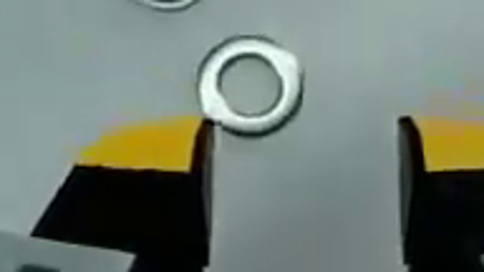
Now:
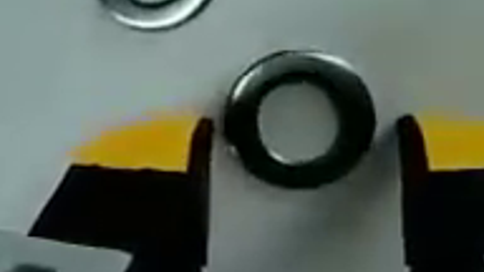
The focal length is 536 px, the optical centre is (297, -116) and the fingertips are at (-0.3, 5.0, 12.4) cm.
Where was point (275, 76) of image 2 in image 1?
[239, 53]
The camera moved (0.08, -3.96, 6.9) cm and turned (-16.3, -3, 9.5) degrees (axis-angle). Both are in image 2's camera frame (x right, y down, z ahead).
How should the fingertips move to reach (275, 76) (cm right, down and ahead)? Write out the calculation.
Match in image 1: (239, 53)
Lens distortion: small
Without the rotation = (239, 53) rotated by (16.3, 3, -9.5) degrees = (284, -100)
Parallax in y = -100 - 76 = -176 px
Pixels from centre = -100 - (-116) = 16 px
Depth = (focal length × move down - pixels from centre × move ahead) / parallax = (536 × (-3.96) - 16 × 6.9) / (-176) = (-2122.56 - 110.4) / (-176) = -2232.96 / (-176) = 12.7 cm
Right of the camera ≈ -0.5 cm
Down from the camera ≈ 4.8 cm
Offset = (right, down, depth) - fingertips = (-0.5, 4.8, 12.7) - (-0.3, 5.0, 12.4) = (-0.2, -0.2, 0.3) cm
Would the fingertips close on that exact spot? yes
